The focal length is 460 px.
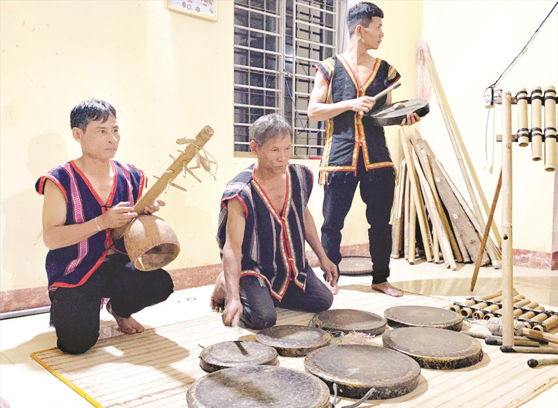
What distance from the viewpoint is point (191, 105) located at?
3.42 meters

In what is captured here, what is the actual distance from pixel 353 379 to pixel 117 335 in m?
1.31

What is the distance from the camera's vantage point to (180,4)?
3.29m

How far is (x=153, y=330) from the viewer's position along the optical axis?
98.0 inches

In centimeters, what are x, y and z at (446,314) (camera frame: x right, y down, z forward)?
(92, 60, 254)

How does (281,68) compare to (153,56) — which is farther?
(281,68)

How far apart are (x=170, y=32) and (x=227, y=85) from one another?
0.58 m

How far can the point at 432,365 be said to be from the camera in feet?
6.45

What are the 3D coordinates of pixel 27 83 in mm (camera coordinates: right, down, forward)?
(-1490, -714, 2742)

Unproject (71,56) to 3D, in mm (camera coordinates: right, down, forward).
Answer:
(-1293, -918, 2887)

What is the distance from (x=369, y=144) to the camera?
10.4 ft

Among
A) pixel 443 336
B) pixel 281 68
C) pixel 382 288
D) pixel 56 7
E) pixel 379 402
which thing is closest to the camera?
pixel 379 402

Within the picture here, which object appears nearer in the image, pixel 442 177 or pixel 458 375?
pixel 458 375

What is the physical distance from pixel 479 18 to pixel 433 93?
0.86 m

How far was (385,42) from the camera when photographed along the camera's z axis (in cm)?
484

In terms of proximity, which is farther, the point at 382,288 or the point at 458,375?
the point at 382,288

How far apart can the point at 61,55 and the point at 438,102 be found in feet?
12.3

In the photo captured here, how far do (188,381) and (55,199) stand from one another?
40.3 inches

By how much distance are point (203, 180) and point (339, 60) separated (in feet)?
4.32

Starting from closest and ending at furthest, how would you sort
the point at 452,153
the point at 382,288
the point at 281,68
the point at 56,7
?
the point at 56,7 < the point at 382,288 < the point at 281,68 < the point at 452,153

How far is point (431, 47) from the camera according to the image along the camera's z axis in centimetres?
519

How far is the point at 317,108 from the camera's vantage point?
125 inches

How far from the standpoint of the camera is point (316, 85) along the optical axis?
128 inches
